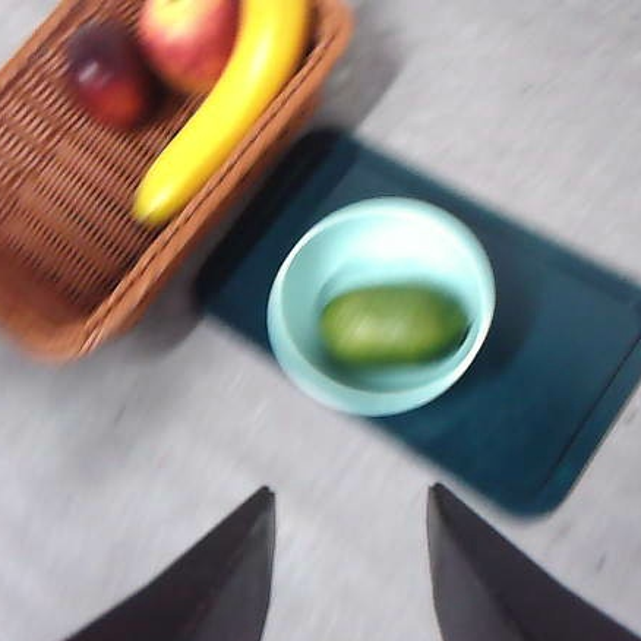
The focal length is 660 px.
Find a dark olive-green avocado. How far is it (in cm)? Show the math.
Pixel: (381, 325)
Edges: (319, 328), (467, 321)
Apparent span = √((467 - 319)² + (328 - 321)²) = 148 px
Physical span ≈ 8.3 cm
Distance from the camera = focal length · physical span / apparent span = 660 · 8.3 / 148 = 37.0 cm
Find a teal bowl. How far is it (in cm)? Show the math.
Pixel: (384, 240)
Edges: (308, 233), (456, 381)
Apparent span = √((456 - 308)² + (381 - 233)²) = 209 px
Physical span ≈ 12.0 cm
Distance from the camera = focal length · physical span / apparent span = 660 · 12.0 / 209 = 37.9 cm
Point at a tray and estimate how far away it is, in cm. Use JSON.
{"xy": [578, 332], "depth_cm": 39.4}
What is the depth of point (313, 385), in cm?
36.2
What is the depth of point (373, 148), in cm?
45.1
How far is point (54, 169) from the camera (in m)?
0.479
